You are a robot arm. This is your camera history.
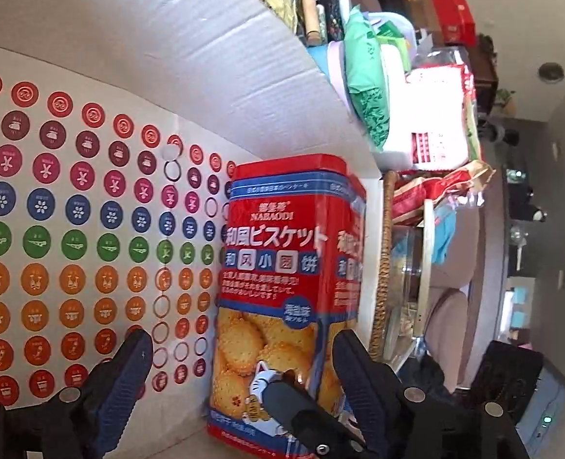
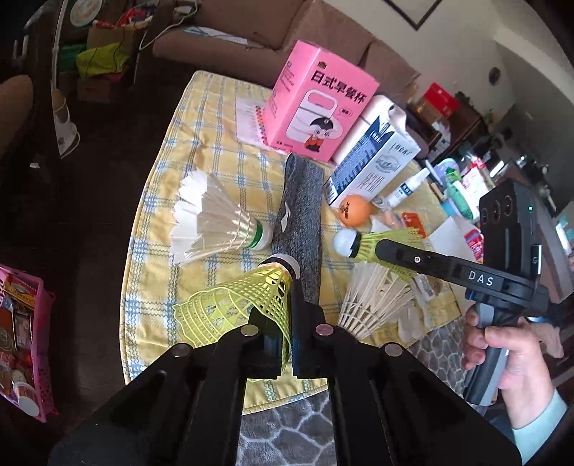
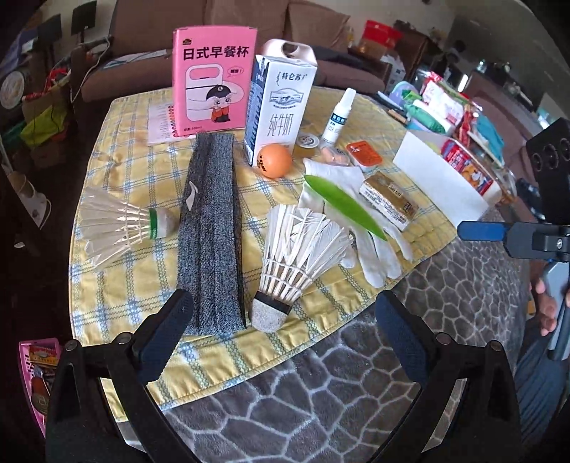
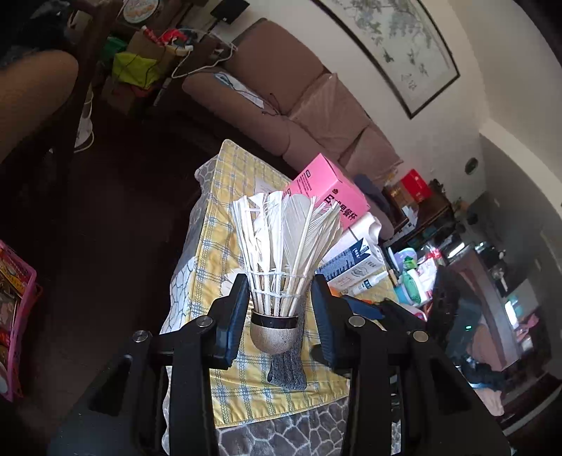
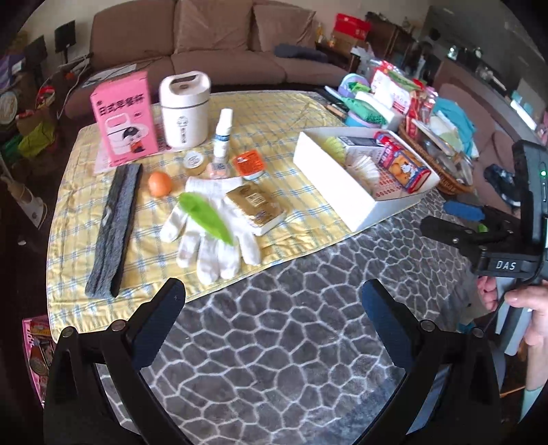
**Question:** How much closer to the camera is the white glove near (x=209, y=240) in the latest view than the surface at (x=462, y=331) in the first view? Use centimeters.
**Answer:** 112.9

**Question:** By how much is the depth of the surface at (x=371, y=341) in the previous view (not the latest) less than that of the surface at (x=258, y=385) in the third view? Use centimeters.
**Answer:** 5.6

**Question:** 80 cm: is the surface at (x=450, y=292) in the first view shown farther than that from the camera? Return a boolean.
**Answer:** True

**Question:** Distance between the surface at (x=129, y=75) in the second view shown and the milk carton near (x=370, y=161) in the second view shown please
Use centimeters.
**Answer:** 117.9

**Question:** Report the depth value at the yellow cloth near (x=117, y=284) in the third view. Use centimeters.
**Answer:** 13.4

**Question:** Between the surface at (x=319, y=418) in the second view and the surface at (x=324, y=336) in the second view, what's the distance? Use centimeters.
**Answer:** 12.2

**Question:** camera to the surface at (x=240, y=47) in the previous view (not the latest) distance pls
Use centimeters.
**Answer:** 106.3

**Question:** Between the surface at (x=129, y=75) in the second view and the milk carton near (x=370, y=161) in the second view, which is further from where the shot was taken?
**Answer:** surface at (x=129, y=75) in the second view

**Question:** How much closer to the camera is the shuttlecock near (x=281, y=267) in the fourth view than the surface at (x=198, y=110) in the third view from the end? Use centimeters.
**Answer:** 14.4

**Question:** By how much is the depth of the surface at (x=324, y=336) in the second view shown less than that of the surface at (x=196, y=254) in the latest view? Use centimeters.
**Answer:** 17.2

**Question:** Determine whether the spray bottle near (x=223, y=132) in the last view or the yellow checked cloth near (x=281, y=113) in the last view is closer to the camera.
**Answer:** spray bottle

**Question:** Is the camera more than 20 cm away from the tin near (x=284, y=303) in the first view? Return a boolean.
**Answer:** False

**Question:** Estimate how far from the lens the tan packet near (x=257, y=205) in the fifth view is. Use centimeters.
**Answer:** 28.2

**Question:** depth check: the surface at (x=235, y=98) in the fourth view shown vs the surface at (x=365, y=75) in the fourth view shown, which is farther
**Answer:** surface at (x=365, y=75) in the fourth view shown

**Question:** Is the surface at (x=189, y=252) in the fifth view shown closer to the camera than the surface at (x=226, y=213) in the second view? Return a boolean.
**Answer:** False

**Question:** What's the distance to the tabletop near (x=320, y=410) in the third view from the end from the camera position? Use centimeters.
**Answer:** 11.6

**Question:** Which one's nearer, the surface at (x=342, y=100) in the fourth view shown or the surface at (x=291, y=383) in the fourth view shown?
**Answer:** surface at (x=291, y=383) in the fourth view shown

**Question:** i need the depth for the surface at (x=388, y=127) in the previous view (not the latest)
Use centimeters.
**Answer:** 182.7

